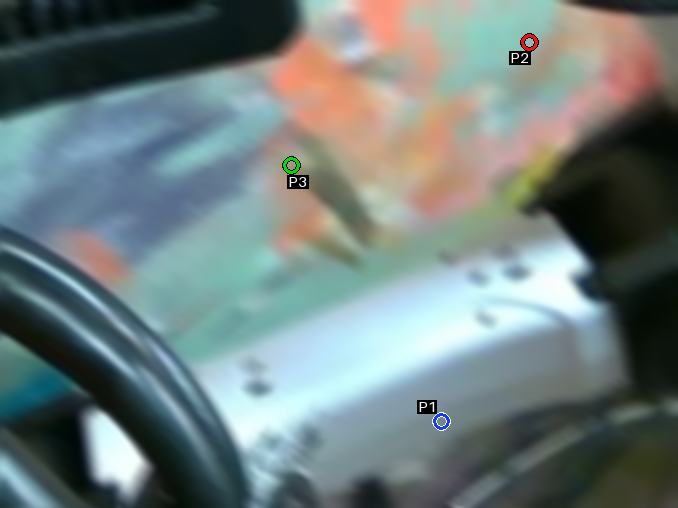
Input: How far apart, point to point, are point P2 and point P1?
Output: ~36.2 inches
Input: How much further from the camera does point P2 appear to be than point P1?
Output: Something like 33.5 inches.
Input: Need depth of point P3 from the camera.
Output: Approximately 47.0 inches.
